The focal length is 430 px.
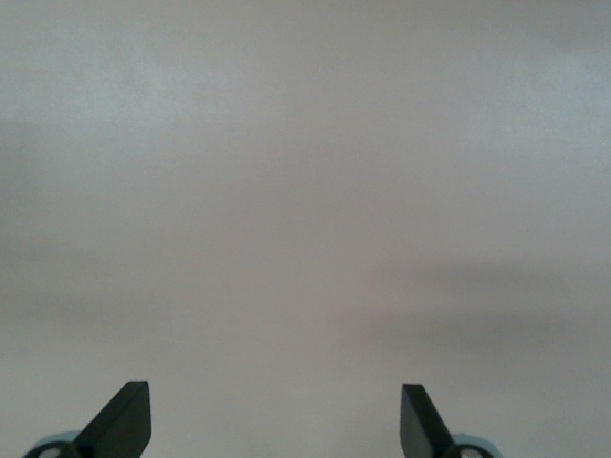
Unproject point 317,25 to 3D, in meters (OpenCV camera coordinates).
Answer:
(0.015, -0.254, 0.539)

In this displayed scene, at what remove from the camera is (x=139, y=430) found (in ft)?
0.466

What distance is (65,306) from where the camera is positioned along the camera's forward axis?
0.605 m

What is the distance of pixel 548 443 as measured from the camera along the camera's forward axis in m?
0.623

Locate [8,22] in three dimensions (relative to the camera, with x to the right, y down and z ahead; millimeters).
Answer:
(-377, -261, 547)

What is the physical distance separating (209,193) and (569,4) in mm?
512

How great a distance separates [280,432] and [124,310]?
0.950ft

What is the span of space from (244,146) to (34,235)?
318mm

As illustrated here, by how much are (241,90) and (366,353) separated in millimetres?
398

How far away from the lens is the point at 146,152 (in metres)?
0.569

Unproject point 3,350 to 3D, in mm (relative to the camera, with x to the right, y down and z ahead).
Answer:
(-440, 177, 618)

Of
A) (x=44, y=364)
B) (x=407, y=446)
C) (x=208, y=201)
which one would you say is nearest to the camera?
(x=407, y=446)

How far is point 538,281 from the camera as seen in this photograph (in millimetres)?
585

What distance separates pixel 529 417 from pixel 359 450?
0.256 m

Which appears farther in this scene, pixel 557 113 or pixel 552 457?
pixel 552 457

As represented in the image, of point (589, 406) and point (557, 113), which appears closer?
point (557, 113)

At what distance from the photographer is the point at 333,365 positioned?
611mm

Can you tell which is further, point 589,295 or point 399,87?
point 589,295

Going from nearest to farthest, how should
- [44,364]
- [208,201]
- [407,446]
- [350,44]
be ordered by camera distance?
[407,446], [350,44], [208,201], [44,364]

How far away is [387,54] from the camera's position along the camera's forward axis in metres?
0.543

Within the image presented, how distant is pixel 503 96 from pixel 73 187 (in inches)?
22.82

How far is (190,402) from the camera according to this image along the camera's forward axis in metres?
0.624

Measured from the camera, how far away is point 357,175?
56.7 cm
